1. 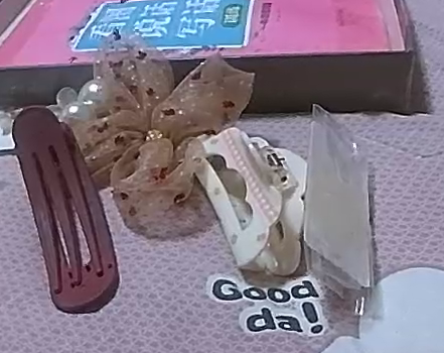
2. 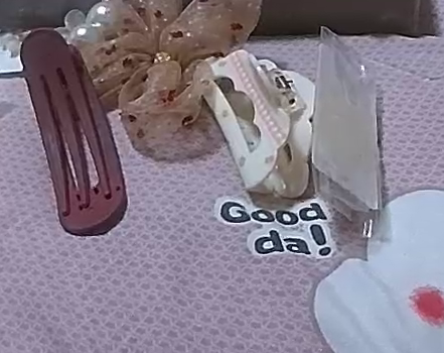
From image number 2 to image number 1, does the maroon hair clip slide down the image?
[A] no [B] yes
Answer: B
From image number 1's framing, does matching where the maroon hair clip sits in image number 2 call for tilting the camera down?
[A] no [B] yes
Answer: B
